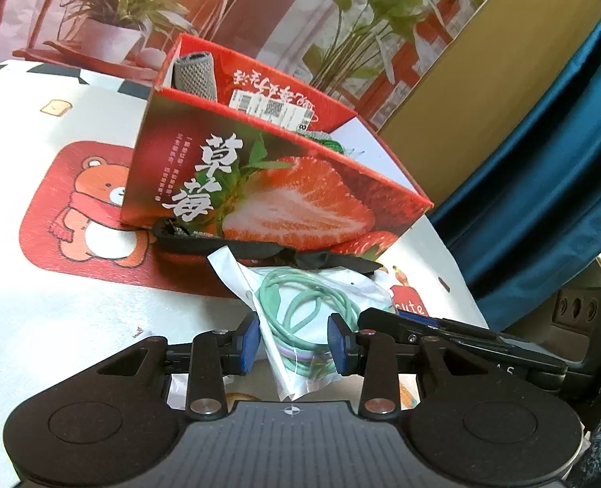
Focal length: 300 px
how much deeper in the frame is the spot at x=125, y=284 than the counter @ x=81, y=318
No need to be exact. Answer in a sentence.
With the counter @ x=81, y=318 set to zero depth, the spot at x=125, y=284 sits at 39 millimetres.
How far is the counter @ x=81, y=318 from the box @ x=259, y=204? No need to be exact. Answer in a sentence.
Between the counter @ x=81, y=318 and the box @ x=259, y=204, the distance is 174 millimetres.
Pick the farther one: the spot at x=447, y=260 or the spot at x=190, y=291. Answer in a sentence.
In this photo, of the spot at x=447, y=260 and the spot at x=190, y=291, the more distant one is the spot at x=447, y=260.
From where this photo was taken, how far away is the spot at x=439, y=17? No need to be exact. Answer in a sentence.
In camera coordinates, the spot at x=439, y=17 has a depth of 516 millimetres.
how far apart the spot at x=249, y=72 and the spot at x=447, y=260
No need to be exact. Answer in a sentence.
The distance separating the spot at x=249, y=72 and the spot at x=447, y=260 is roughly 554 millimetres.
